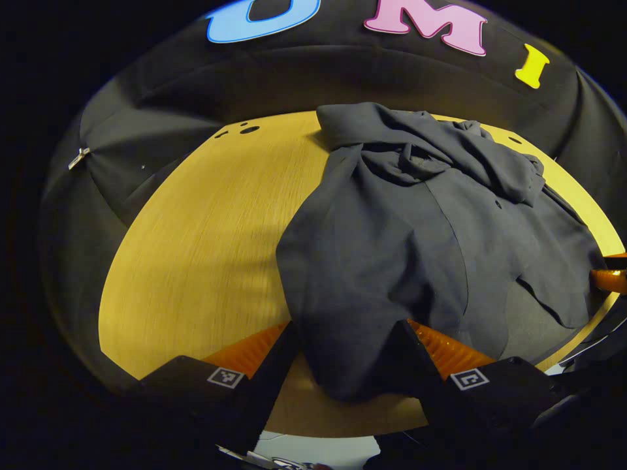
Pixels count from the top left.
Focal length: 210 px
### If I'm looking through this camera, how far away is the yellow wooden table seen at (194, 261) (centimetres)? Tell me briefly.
Approximately 20.2 centimeters.

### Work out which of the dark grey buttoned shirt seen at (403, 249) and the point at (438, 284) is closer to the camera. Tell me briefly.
The point at (438, 284) is closer to the camera.

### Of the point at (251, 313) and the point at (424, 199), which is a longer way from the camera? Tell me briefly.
The point at (424, 199).

